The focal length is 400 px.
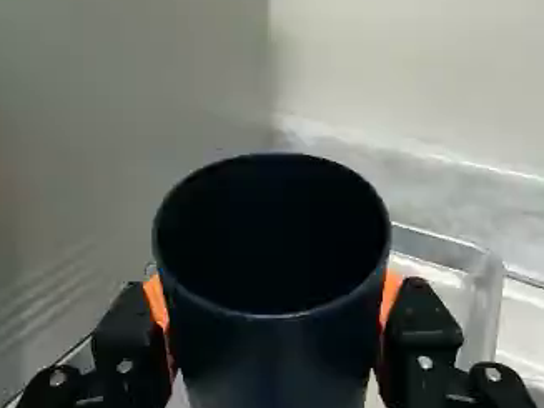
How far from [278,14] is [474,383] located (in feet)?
1.28

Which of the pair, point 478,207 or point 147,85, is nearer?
point 147,85

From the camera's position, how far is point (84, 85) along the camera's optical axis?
0.699 feet

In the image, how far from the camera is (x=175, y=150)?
0.29 meters

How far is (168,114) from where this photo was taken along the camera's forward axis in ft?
0.90

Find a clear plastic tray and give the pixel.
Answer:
[481,317]

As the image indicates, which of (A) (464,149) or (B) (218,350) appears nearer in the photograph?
(B) (218,350)

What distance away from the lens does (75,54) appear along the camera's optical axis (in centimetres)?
20.3

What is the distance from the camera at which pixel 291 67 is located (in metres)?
0.43

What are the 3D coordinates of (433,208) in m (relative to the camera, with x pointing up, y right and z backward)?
(-0.005, 0.158, -0.392)

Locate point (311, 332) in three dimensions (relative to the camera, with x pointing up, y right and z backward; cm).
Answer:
(-3.1, 0.9, -9.6)

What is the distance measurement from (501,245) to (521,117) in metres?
0.12

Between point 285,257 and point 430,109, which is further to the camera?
point 430,109

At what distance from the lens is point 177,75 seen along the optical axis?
0.27 meters

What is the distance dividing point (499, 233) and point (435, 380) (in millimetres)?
302

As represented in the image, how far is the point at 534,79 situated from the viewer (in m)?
0.33

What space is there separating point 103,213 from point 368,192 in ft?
0.59

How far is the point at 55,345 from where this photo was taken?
0.25 meters
